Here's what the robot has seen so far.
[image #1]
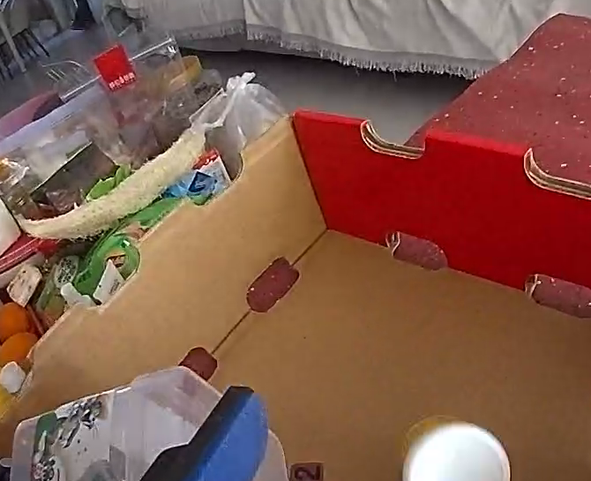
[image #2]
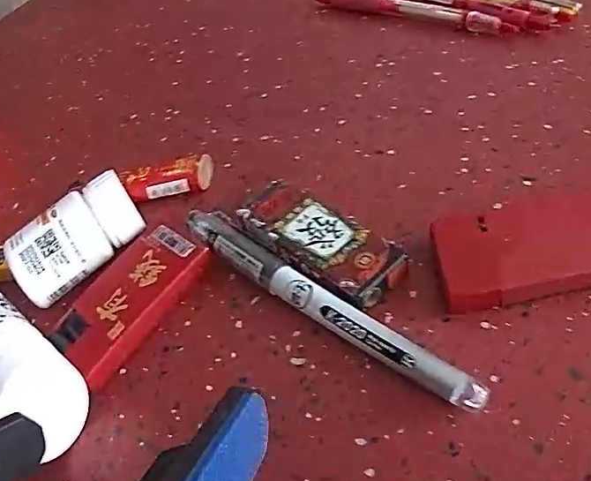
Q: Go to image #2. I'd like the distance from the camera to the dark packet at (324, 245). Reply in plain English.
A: Close to 186 millimeters.
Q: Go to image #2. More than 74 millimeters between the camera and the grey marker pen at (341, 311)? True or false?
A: True.
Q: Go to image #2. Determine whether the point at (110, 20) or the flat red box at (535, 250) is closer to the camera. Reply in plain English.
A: Going with the flat red box at (535, 250).
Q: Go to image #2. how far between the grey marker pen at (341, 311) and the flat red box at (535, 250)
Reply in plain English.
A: Roughly 65 millimeters.
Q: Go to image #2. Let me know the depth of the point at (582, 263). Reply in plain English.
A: It's about 154 millimeters away.
